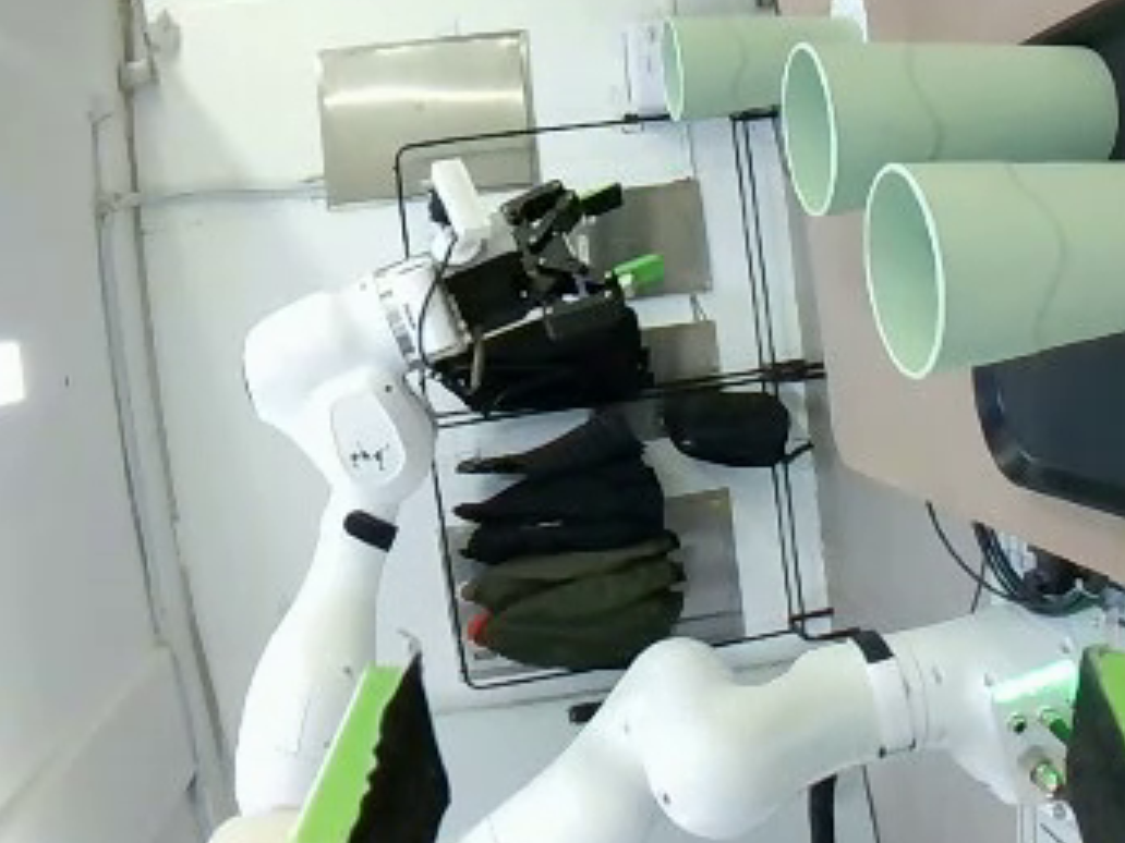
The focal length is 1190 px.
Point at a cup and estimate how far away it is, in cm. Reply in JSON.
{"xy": [995, 263], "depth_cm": 43.4}
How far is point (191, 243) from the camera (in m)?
3.938
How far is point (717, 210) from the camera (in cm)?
436.0
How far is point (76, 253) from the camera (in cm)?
330.9
